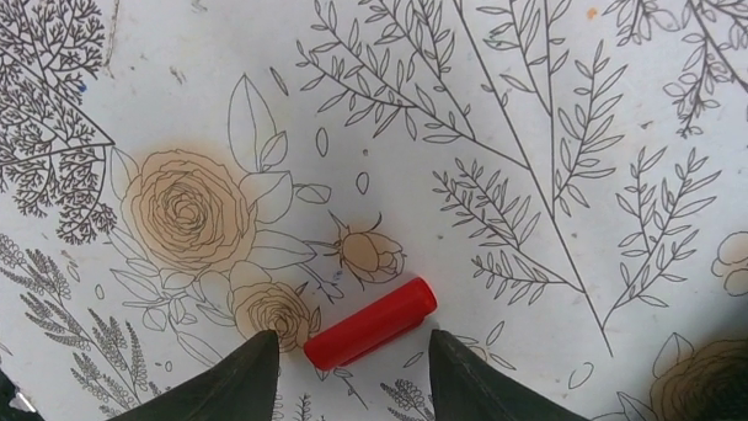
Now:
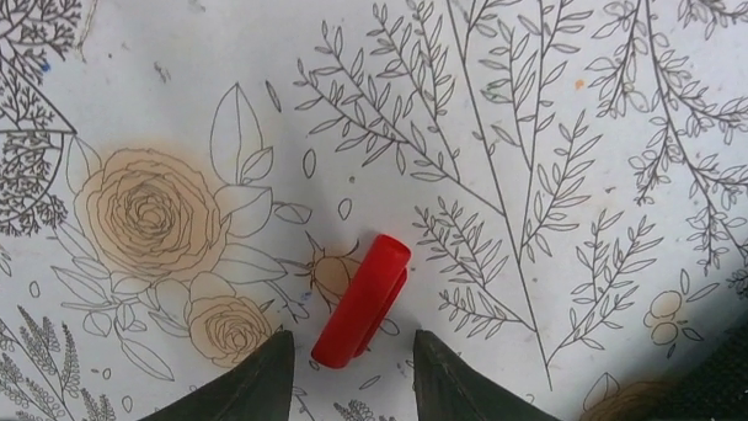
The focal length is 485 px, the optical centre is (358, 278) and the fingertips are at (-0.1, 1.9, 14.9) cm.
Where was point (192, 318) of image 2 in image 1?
[235, 306]
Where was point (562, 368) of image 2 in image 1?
[621, 331]
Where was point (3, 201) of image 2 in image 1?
[65, 214]
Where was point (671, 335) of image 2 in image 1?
out of view
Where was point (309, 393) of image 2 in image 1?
[354, 374]
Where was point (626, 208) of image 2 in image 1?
[669, 143]
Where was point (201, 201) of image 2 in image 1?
[228, 192]
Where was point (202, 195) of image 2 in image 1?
[228, 186]
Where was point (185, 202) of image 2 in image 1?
[214, 195]
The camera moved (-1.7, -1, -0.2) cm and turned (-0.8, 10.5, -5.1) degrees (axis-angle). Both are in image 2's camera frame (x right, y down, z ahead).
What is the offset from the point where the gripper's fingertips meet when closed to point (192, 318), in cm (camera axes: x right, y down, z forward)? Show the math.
Same point in image 1: (235, 306)
Lens distortion: small
Corrected for the turn = (235, 306) rotated by (0.8, -10.5, 5.1) degrees = (133, 285)
Parallax in x = 133 - 192 = -59 px
Pixels from centre = 133 - 358 = -225 px
Depth = (focal length * move right - pixels from centre * move ahead) / parallax = (485 * (-1.7) - (-225) * (-0.2)) / (-59) = (-824.5 - 45) / (-59) = -869.5 / (-59) = 14.7 cm
Right of the camera = (x - centre x) * depth / focal length = (192 - 358) * 14.7 / 485 = -5.0 cm
Down from the camera = (y - centre y) * depth / focal length = (318 - 278) * 14.7 / 485 = 1.2 cm
From the fingertips = (right, down, depth) - fingertips = (-5.0, 1.2, 14.7) - (-0.1, 1.9, 14.9) = (-4.9, -0.7, -0.2) cm
Between the fingers? maybe
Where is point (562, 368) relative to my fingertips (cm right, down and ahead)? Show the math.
Same point in image 1: (621, 331)
Lens distortion: small
Corrected for the turn = (621, 331) rotated by (0.8, -10.5, 5.1) degrees = (510, 338)
Parallax in x = 510 - 562 = -52 px
Pixels from centre = 510 - 358 = 152 px
Depth = (focal length * move right - pixels from centre * move ahead) / parallax = (485 * (-1.7) - 152 * (-0.2)) / (-52) = (-824.5 - (-30.4)) / (-52) = -794.1 / (-52) = 15.3 cm
Right of the camera = (x - centre x) * depth / focal length = (562 - 358) * 15.3 / 485 = 6.4 cm
Down from the camera = (y - centre y) * depth / focal length = (368 - 278) * 15.3 / 485 = 2.8 cm
From the fingertips = (right, down, depth) - fingertips = (6.4, 2.8, 15.3) - (-0.1, 1.9, 14.9) = (6.5, 0.9, 0.4) cm
Between the fingers? no
